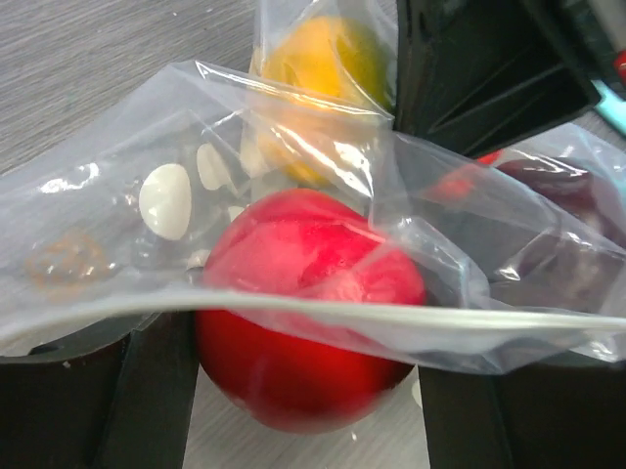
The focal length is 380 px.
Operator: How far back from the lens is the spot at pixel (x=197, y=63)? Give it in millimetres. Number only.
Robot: 225
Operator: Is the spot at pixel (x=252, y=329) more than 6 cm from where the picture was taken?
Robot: yes
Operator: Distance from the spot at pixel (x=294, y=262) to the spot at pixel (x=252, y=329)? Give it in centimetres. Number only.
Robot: 2.1
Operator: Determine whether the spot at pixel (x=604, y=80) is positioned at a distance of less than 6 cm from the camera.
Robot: no
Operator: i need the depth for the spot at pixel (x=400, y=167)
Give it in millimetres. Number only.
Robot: 160
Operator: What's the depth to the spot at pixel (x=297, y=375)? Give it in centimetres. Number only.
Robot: 10.1
